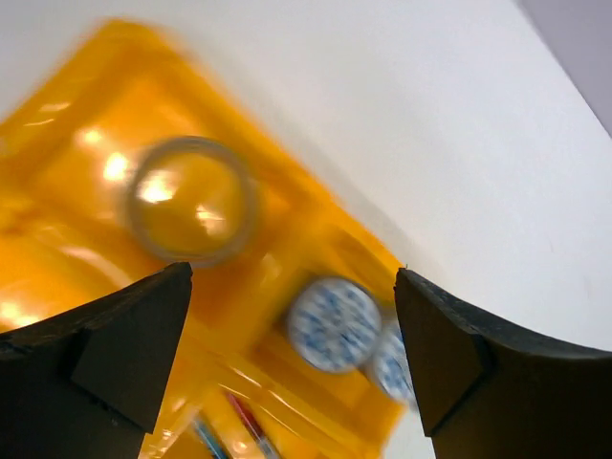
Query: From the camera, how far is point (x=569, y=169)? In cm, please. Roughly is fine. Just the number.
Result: 41
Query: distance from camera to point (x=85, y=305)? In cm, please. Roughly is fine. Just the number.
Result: 10
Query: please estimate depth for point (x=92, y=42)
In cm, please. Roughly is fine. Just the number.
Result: 22
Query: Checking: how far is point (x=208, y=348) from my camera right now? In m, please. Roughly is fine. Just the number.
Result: 0.21
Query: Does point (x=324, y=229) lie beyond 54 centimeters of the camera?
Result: no
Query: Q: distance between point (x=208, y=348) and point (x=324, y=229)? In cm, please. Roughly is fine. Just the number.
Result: 10
